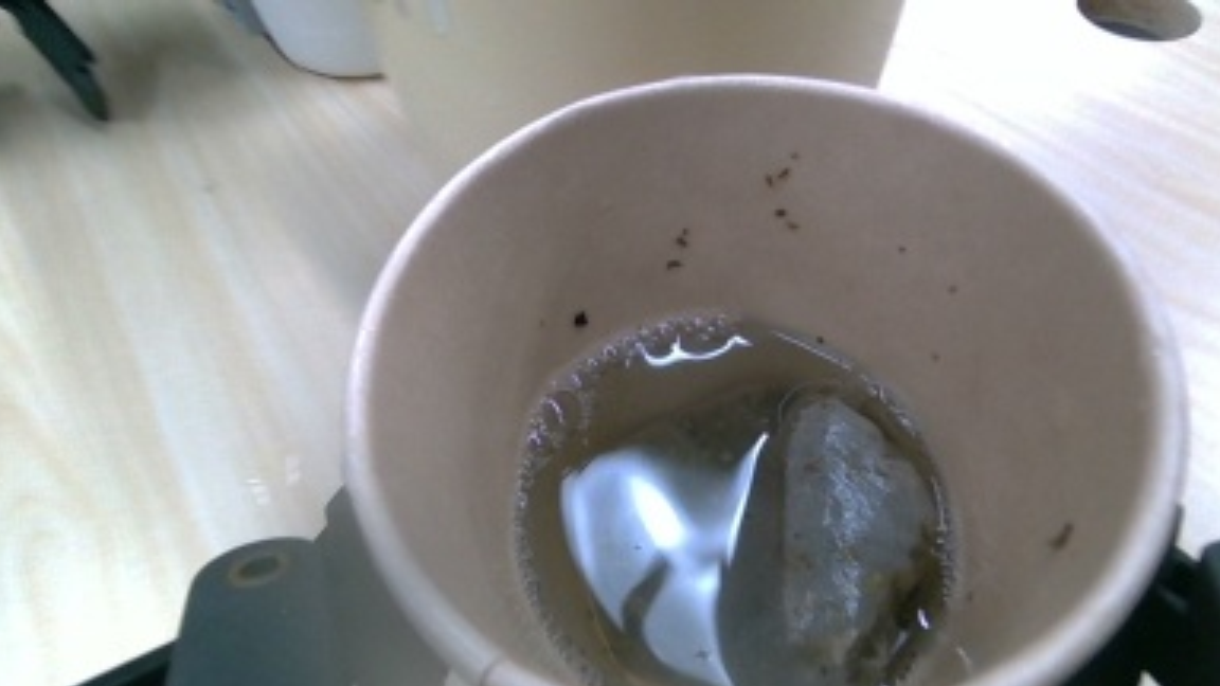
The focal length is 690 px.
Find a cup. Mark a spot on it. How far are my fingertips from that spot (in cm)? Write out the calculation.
Where the fingertips would meet: at (707, 433), depth ~ 11.2 cm
Cup: at (961, 281), depth ~ 9.8 cm
Ahead = object depth - fingertip depth = 9.8 - 11.2 = -1.4 cm
Right of the fingertips ~ 3.5 cm
Down from the fingertips ~ -2.3 cm
Total distance = sqrt(ahead**2 + right**2 + down**2) = sqrt((-1.4)**2 + 3.5**2 + (-2.3)**2) = 4.4 cm
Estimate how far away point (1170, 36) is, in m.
0.291
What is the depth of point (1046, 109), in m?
0.265
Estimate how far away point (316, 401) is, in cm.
19.7
